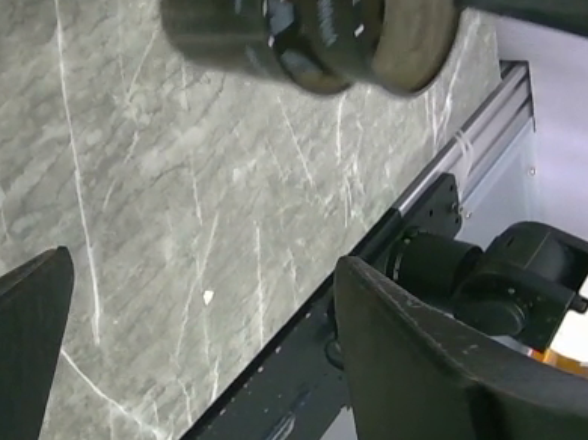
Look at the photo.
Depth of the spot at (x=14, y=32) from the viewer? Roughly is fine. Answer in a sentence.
From the lens, the spot at (x=14, y=32) is about 25 cm away.
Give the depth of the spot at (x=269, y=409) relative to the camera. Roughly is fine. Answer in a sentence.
The range from the camera to the spot at (x=269, y=409) is 45 cm.
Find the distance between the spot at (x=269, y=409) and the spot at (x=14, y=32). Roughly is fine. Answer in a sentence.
A string stretched from the spot at (x=269, y=409) to the spot at (x=14, y=32) would measure 32 cm.
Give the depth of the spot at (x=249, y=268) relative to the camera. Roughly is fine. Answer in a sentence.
The image puts the spot at (x=249, y=268) at a depth of 41 cm.
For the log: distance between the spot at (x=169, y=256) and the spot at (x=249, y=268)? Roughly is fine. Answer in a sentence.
As the crow flies, the spot at (x=169, y=256) to the spot at (x=249, y=268) is 7 cm.
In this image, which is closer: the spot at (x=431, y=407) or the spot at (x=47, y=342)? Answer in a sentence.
When the spot at (x=431, y=407) and the spot at (x=47, y=342) are compared by distance to the camera, the closer is the spot at (x=431, y=407).
